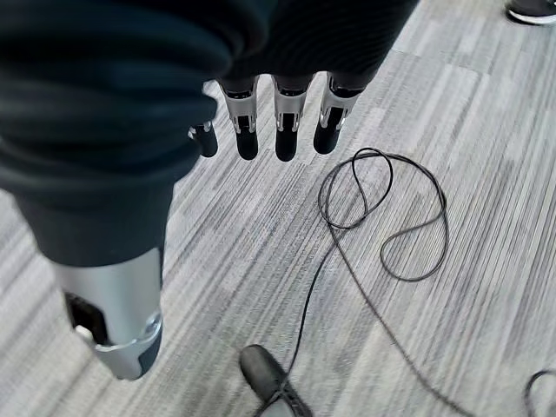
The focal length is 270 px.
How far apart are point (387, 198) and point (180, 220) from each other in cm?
52.1

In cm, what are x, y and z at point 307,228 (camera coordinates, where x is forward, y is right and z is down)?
(66.5, 10.5, 1.5)

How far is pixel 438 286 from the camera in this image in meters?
0.582

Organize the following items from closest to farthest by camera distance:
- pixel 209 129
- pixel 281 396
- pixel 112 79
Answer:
pixel 112 79, pixel 209 129, pixel 281 396

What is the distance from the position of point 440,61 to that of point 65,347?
1231 mm

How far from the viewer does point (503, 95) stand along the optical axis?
72.3 cm

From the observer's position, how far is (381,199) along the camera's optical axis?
0.664 meters

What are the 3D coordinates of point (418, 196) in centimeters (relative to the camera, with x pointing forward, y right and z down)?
(65.6, 36.6, -5.9)

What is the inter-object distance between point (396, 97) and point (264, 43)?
0.826 meters

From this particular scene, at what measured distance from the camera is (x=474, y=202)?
63.5cm

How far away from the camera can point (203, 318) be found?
0.624 m

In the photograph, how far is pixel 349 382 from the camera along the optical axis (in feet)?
1.783

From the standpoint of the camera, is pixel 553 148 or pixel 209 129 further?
pixel 553 148

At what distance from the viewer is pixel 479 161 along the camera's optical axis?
0.669m

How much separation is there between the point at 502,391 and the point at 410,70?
79.4 cm

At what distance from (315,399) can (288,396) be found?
55mm

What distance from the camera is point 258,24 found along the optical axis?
0.063 m

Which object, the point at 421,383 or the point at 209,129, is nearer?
the point at 209,129

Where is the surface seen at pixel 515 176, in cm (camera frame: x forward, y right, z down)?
(64.5, 59.1, -10.6)

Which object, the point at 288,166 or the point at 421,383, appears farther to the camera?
the point at 288,166

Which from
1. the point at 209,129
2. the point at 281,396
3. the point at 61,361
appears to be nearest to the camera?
the point at 209,129

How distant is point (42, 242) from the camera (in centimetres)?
5.8

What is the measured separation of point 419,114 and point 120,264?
2.802ft
